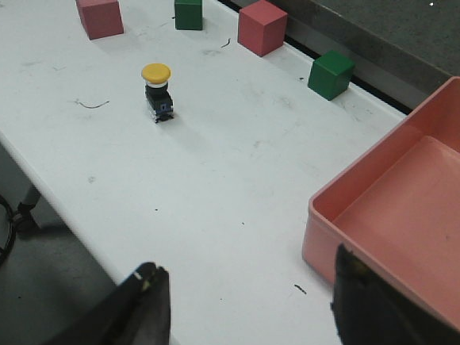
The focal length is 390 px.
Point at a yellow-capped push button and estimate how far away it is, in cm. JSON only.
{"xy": [155, 73], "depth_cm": 51.8}
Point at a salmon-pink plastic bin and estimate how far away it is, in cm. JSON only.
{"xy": [412, 206], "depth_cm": 50.2}
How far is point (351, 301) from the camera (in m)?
0.098
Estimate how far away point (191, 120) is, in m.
0.579
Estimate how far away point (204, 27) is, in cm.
72.6
